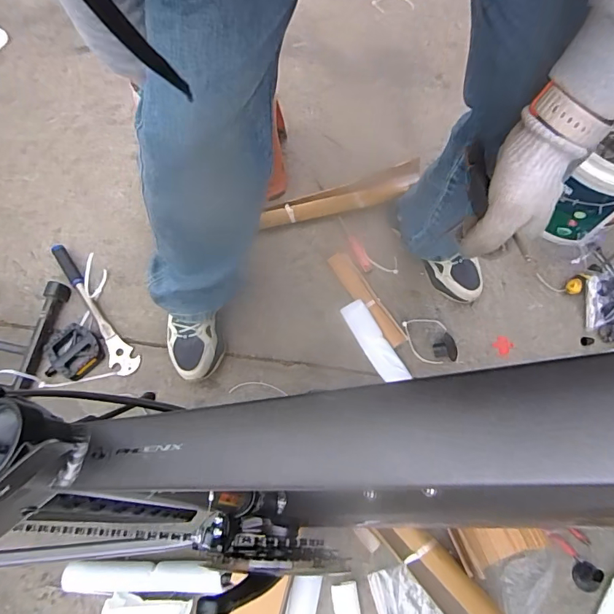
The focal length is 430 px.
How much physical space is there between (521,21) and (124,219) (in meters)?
0.891

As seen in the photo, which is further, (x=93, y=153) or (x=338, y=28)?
(x=338, y=28)

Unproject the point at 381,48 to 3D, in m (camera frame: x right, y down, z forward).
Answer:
(0.221, -0.764, 1.267)

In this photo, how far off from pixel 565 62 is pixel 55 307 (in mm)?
974

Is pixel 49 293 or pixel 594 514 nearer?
pixel 594 514

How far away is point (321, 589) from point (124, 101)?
126.3cm

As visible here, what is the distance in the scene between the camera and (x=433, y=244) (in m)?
0.856

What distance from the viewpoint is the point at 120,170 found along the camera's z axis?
42.92 inches

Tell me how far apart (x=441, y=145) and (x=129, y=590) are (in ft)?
3.855

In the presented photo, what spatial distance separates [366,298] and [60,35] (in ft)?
3.984

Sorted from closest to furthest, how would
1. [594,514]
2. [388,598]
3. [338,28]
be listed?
[594,514]
[388,598]
[338,28]

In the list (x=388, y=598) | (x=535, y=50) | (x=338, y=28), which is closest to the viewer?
(x=535, y=50)

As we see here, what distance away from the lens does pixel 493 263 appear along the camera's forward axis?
39.07 inches

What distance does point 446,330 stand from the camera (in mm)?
924

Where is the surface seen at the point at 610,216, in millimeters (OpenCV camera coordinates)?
(626, -187, 881)

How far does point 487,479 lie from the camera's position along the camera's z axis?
5.29 inches

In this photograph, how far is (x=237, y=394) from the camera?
0.873 m

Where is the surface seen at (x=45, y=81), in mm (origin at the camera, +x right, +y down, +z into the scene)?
(-755, -651, 1234)

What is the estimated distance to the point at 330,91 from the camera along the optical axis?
1175mm

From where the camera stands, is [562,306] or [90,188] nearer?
[562,306]

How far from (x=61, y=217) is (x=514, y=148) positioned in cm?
103.0

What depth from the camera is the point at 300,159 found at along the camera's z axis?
3.523 feet

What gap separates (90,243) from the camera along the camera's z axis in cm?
100.3
